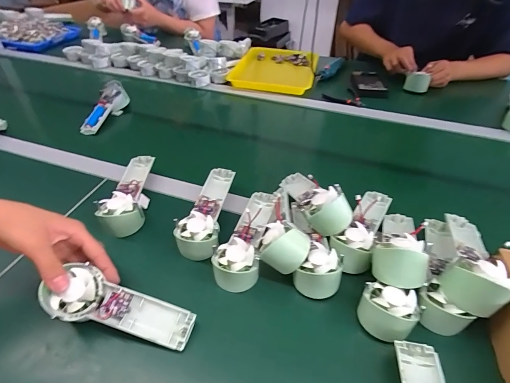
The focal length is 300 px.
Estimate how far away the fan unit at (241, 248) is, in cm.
45.8
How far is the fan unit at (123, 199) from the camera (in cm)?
52.9
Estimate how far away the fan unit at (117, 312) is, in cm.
36.0
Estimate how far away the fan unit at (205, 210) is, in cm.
49.4
